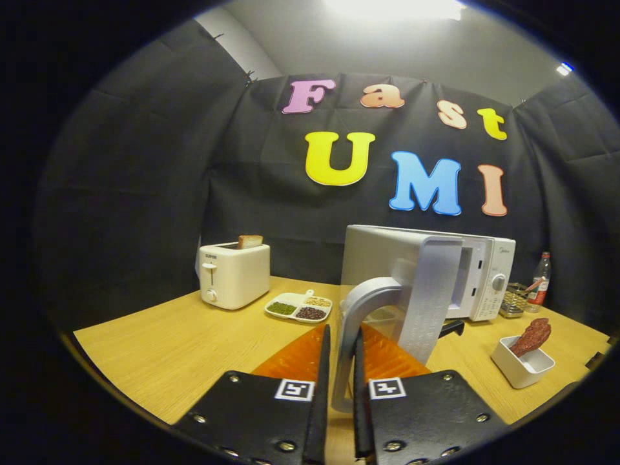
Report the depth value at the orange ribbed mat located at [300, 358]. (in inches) approximately 3.5 inches
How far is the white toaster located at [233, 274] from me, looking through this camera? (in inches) approximately 18.0 inches
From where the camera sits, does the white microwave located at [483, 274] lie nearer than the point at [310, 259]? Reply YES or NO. YES
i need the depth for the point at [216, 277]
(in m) approximately 0.447 metres
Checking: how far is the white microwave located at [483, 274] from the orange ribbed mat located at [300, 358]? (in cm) approximately 46.6 centimetres
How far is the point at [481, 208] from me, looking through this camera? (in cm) approximately 73.0 centimetres
